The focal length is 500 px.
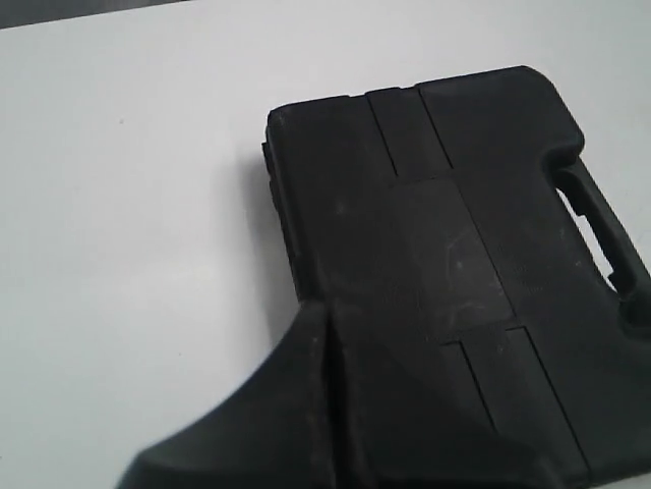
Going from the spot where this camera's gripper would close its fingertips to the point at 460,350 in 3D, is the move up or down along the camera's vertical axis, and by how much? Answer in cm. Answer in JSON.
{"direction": "down", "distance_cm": 3.6}

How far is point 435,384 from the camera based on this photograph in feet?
0.84

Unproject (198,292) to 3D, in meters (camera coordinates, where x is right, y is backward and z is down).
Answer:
(-0.083, -0.332, 0.047)

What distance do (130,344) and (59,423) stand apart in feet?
0.18

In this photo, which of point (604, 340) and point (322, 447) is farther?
point (604, 340)

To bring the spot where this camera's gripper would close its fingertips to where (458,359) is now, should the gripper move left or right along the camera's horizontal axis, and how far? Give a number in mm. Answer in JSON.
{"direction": "right", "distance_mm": 68}

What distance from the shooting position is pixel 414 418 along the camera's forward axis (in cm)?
6.8

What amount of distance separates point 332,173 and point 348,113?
0.05m

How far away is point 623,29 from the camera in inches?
18.05

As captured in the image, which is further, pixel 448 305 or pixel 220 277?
pixel 220 277

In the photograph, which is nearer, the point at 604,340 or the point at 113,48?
the point at 604,340

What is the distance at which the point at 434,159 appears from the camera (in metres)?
0.32

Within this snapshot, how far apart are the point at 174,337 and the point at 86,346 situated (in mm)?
53

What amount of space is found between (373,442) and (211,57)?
1.377 feet

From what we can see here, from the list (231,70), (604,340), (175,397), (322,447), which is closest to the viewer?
(322,447)

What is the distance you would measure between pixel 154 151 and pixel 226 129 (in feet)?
0.19

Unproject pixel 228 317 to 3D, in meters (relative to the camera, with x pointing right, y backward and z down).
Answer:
(-0.062, -0.325, 0.062)

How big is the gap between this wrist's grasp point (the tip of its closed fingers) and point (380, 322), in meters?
0.15

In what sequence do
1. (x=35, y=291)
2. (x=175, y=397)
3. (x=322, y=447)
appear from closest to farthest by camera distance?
(x=322, y=447) < (x=175, y=397) < (x=35, y=291)

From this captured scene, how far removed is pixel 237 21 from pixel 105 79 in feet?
0.41

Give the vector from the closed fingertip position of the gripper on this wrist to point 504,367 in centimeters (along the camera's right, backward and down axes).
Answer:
(9.1, -14.0, 4.3)

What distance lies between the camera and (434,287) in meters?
0.28

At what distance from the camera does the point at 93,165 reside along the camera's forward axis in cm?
37.7

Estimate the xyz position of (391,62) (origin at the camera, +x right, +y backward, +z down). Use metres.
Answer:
(0.058, -0.433, -0.137)

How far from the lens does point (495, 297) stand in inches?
10.93

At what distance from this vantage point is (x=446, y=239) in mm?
293

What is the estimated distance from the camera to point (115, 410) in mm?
297
